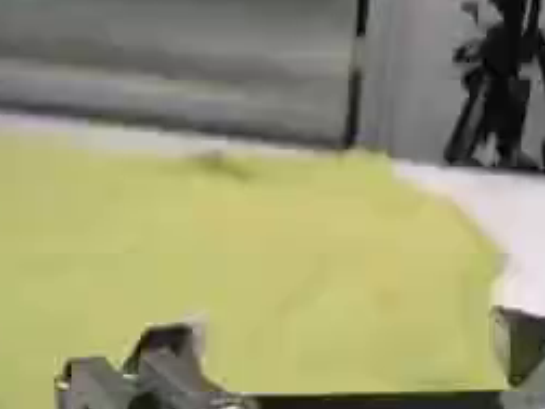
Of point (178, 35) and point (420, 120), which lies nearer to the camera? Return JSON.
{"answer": "point (178, 35)"}
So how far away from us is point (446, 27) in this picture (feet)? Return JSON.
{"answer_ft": 5.1}
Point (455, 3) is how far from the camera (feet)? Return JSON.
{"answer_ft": 5.1}
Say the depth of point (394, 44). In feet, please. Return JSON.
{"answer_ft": 5.2}
